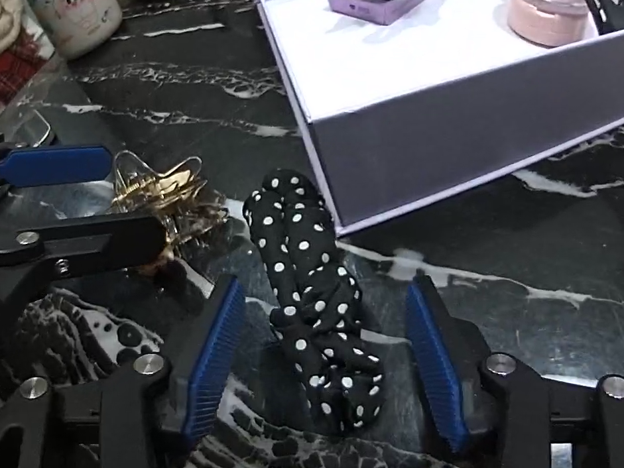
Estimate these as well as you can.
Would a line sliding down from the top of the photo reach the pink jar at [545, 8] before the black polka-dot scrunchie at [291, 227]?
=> yes
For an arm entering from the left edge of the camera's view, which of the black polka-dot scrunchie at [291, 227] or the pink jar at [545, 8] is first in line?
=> the black polka-dot scrunchie
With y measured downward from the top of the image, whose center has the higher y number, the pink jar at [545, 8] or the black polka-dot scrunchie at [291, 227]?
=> the black polka-dot scrunchie
